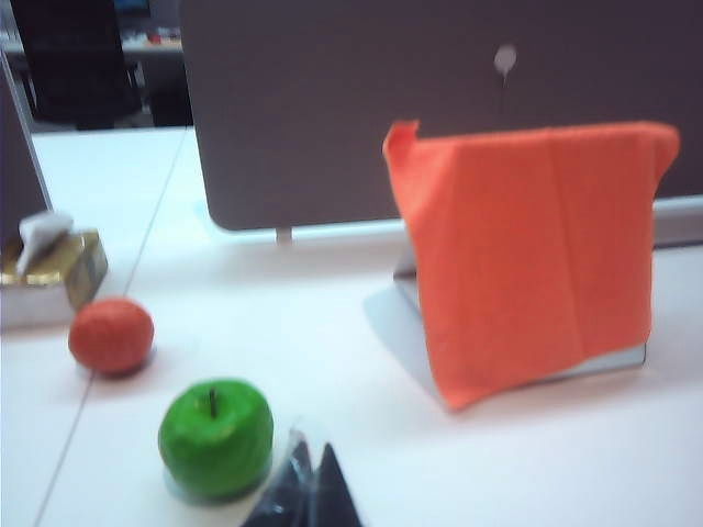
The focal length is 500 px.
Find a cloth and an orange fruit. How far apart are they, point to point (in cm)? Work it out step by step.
Cloth: pixel (527, 248), depth ~ 44.0 cm
Orange fruit: pixel (111, 334), depth ~ 44.7 cm
Difference across the image ~ 37.7 cm
Depth difference = 44.7 - 44.0 = 0.7 cm
Straight-line distance = sqrt(difference across the image**2 + depth difference**2) = sqrt(37.7**2 + 0.7**2) = 37.7 cm
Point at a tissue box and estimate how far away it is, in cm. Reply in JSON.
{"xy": [49, 270], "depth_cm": 54.0}
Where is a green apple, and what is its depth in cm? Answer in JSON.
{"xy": [216, 435], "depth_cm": 33.7}
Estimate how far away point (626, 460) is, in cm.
40.2
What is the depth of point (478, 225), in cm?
42.5
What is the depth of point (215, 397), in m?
0.36
